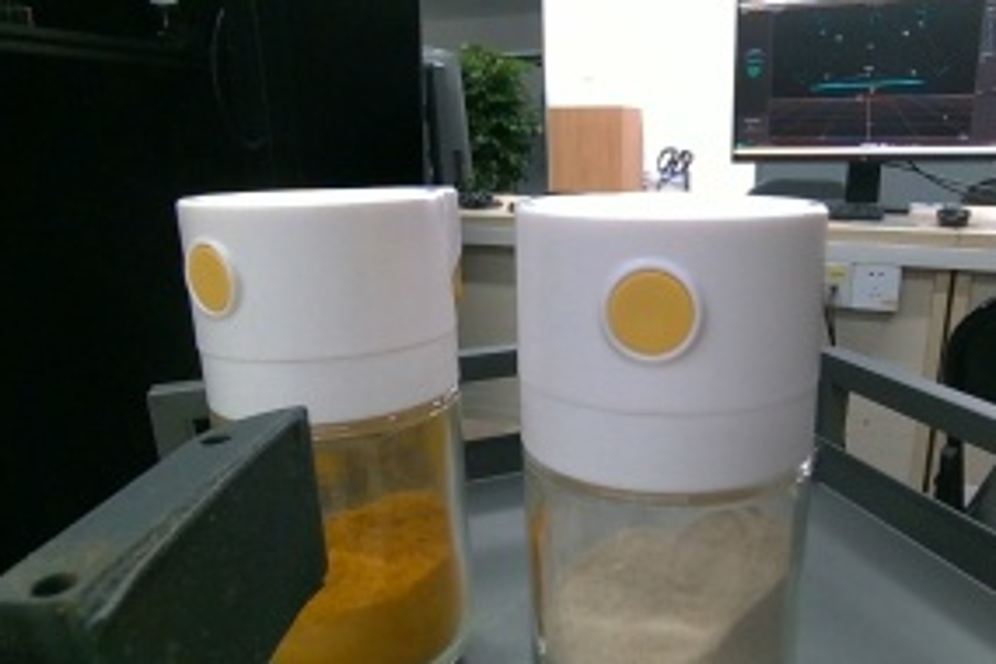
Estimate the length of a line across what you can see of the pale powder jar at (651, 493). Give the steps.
True size ≈ 6.0 cm
Edges: (525, 489), (804, 500)
Size in pixels = √((804 − 525)² + (500 − 489)²) = 279 px
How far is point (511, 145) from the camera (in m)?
3.696
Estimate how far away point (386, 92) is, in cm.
137.9
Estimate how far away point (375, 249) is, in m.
0.175
